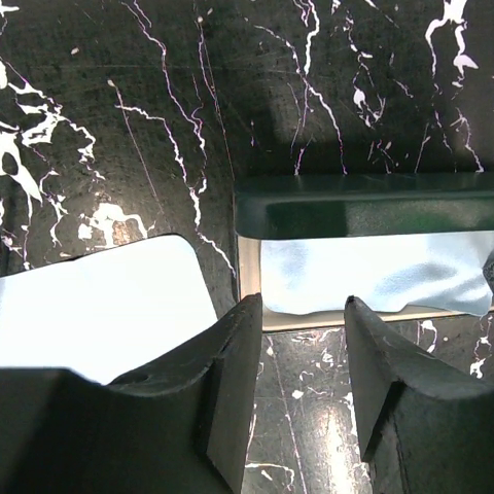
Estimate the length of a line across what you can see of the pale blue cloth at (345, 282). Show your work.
Physical size ≈ 12.4 cm
Edge pixels: (263, 286), (483, 276)
Apparent size = √((483 − 263)² + (286 − 276)²) = 220 px
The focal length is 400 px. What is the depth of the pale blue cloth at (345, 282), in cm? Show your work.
Depth = focal length × physical size ÷ apparent size = 400 × 12.4 ÷ 220 = 22.5 cm
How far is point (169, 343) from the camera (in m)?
0.219
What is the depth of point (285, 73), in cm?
18.7
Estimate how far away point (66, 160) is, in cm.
18.1
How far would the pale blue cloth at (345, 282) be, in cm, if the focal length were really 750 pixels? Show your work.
Depth = focal length × physical size ÷ apparent size = 750 × 12.4 ÷ 220 = 42.3 cm
